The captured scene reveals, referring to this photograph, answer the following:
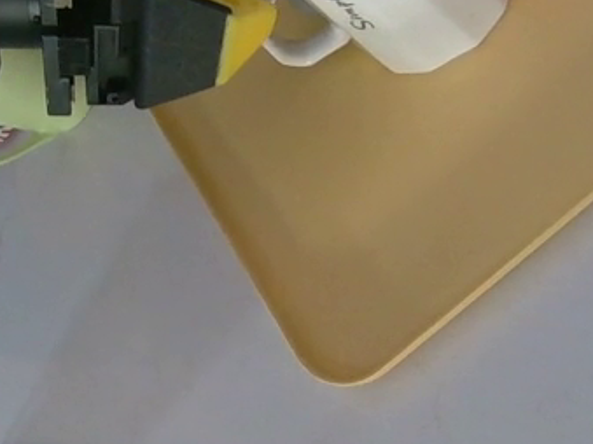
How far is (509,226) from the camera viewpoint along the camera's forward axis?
30.3cm

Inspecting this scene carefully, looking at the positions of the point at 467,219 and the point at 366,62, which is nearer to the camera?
the point at 467,219

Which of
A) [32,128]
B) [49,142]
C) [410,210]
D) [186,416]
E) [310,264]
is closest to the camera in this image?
[410,210]

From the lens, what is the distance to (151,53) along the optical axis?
275mm

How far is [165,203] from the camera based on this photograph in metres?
0.44

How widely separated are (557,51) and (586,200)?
0.07 metres

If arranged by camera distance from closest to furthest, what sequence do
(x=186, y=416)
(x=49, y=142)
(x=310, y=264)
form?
(x=310, y=264)
(x=186, y=416)
(x=49, y=142)

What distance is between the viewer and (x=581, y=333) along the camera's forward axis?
279 mm

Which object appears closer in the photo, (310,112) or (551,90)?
(551,90)

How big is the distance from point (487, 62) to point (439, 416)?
0.534 ft

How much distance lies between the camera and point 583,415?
0.893 ft

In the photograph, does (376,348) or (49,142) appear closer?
(376,348)

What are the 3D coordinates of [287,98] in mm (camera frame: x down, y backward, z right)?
(-69, -392, -5)

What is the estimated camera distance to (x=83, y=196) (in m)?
0.49

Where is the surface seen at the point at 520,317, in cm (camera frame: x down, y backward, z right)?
(4.1, -29.5, 9.4)

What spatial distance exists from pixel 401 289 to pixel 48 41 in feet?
0.61

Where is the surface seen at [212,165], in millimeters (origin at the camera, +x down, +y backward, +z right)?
(-34, -416, -51)

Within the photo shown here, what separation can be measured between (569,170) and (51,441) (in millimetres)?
370

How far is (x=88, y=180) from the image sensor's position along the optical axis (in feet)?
1.60

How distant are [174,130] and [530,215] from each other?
0.756ft

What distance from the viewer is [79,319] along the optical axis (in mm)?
466

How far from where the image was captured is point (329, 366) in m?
0.34
